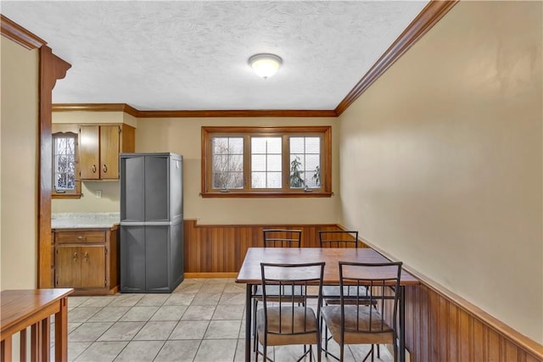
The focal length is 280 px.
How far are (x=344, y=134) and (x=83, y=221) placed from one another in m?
4.01

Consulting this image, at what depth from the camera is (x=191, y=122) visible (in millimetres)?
4422

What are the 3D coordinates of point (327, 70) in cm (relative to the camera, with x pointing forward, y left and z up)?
(282, -56, 112)

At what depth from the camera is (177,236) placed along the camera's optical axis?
4102 mm

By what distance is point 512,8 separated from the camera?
121cm

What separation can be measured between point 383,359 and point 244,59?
9.44 feet

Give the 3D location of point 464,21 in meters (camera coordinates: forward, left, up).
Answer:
(1.51, -1.05, 0.87)

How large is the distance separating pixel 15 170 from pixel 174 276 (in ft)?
7.88

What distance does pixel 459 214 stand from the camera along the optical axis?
156cm

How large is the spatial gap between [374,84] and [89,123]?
152 inches

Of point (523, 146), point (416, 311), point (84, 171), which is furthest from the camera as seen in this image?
point (84, 171)

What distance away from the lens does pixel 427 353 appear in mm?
1895

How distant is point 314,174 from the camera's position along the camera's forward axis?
4.50m

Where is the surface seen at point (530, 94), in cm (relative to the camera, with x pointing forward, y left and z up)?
(112, -105, 35)

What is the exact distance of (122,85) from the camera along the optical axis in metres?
3.21

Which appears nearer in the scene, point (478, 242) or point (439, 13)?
point (478, 242)

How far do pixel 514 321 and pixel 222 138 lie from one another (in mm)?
3980

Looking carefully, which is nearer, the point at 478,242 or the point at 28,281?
the point at 478,242

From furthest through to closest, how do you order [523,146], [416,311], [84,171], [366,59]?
1. [84,171]
2. [366,59]
3. [416,311]
4. [523,146]

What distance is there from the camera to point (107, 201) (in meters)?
4.21

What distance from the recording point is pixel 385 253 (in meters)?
2.58

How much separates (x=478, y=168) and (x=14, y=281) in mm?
3130

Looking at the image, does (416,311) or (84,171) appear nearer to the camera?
(416,311)
